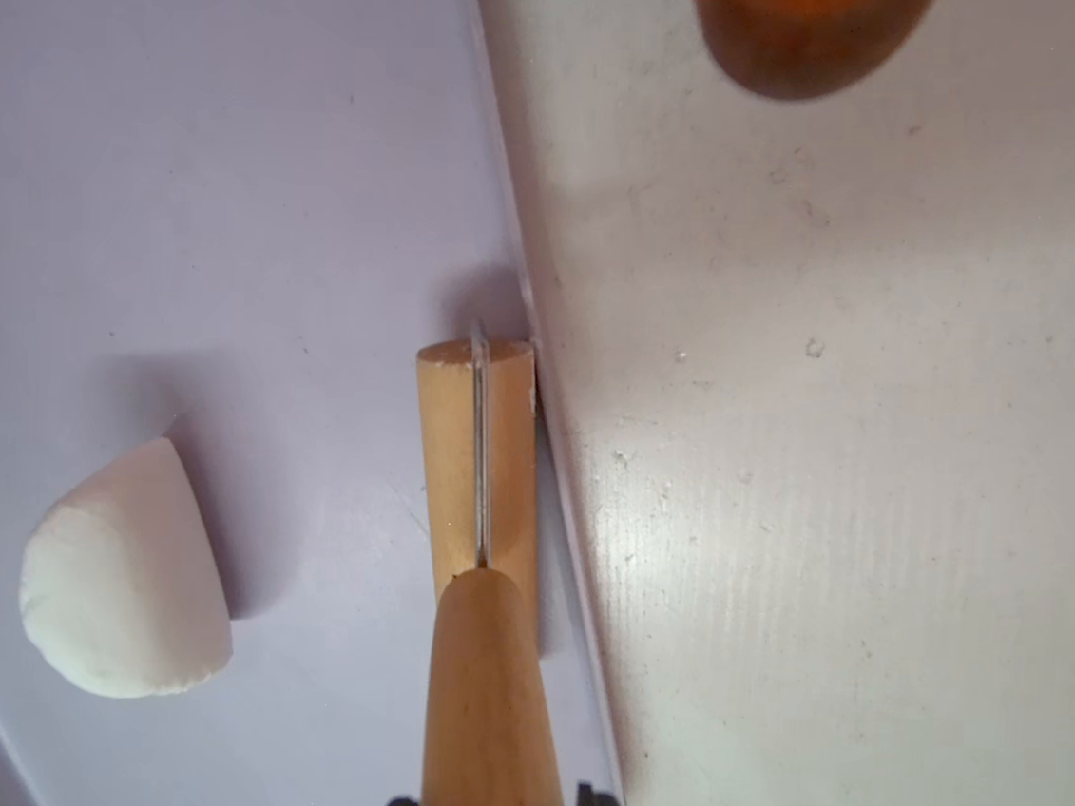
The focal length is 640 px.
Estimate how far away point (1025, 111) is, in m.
0.147
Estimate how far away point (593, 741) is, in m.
0.226
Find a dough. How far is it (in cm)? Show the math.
Position in the image: (123, 606)
Endpoints: (85, 480), (149, 694)
Size in the image = sqrt((149 - 85)**2 + (694 - 480)**2) = 223 px
True size ~ 6.1 cm
Depth = focal length * true size / size in the image = 640 * 6.1 / 223 = 17.5 cm
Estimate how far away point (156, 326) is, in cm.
19.7
